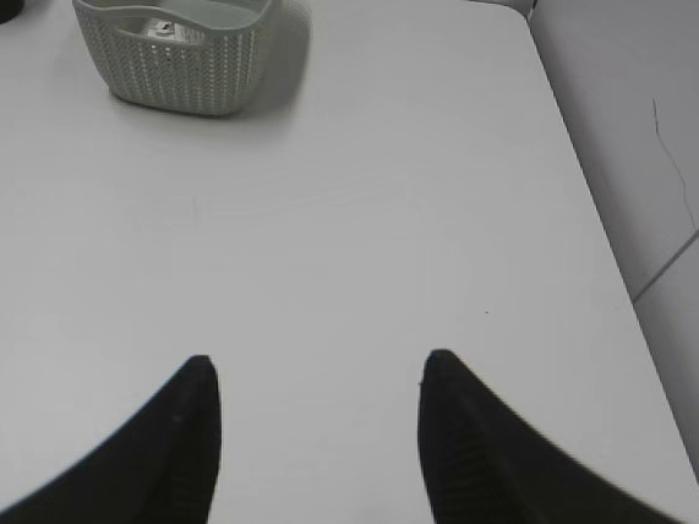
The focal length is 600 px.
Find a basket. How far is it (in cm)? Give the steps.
Position in the image: (185, 55)
Edges: (92, 57), (267, 57)
Span in pixels = 267 − 92 = 175 px
Actual span ≈ 13.4 cm
Distance = focal length × actual span / span in pixels = 600 × 13.4 / 175 = 45.9 cm
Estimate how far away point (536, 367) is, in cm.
39.4
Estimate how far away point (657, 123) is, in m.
0.462
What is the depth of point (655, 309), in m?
0.443
